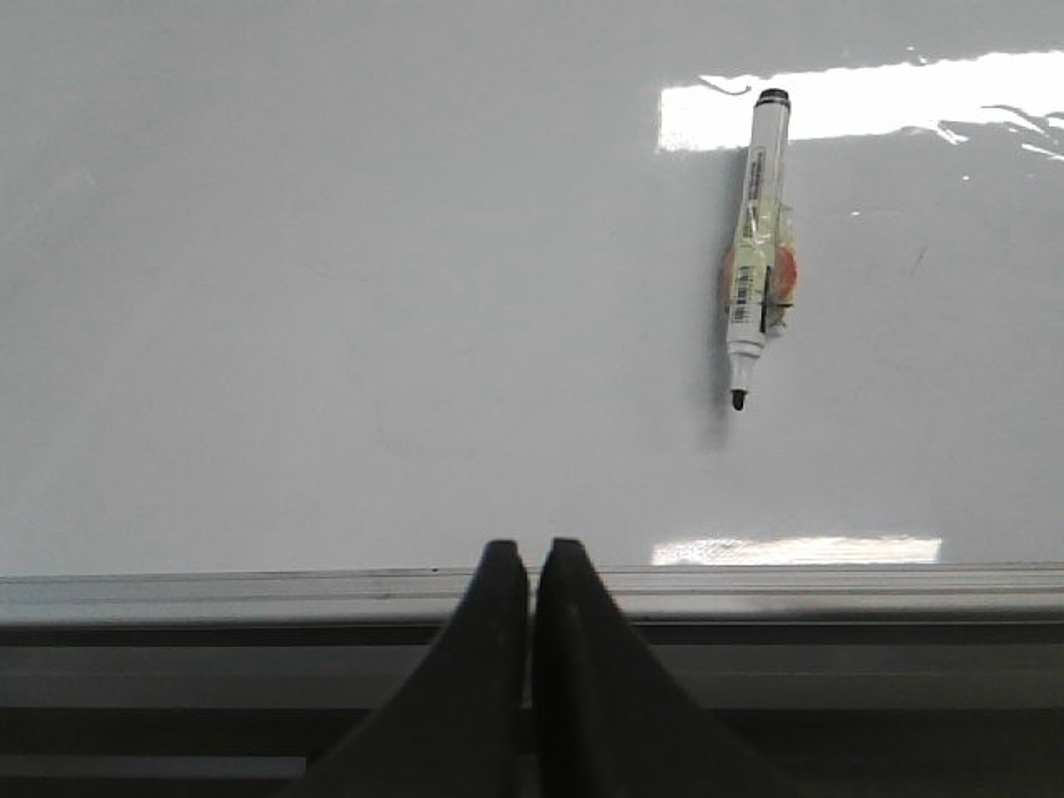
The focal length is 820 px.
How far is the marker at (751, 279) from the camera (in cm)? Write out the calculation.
True size ≈ 13.8 cm
Edge pixels: (740, 410), (769, 88)
Size in the image = √((769 − 740)² + (410 − 88)²) = 323 px
Depth = focal length × true size / size in the image = 820 × 13.8 / 323 = 35.0 cm
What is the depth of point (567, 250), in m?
0.357
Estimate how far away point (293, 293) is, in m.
0.360
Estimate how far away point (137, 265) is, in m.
0.370
